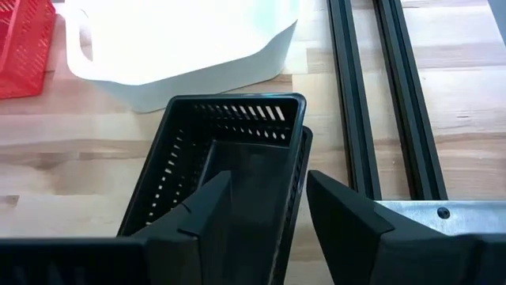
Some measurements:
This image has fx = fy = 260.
To move the red lattice basket at [27, 15] toward the frame edge it is already nearest, should the wrist yaw right or left?

right

With the camera turning leftward, would whatever is at the centre of the current view leave the shot later or earlier than the red lattice basket at [27, 15]?

earlier

